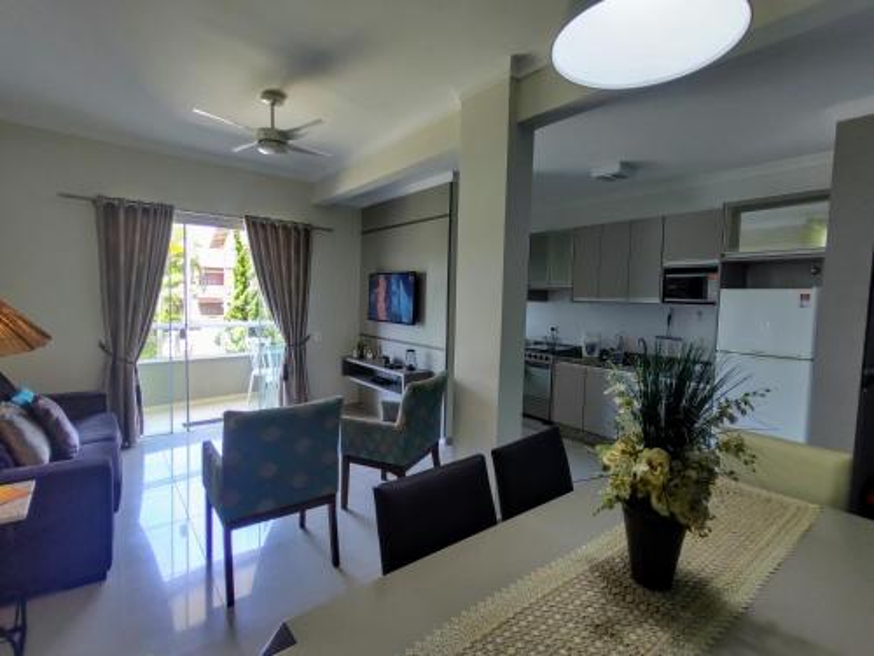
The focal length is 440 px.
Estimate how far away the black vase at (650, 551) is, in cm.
106.1
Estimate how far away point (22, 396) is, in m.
2.748
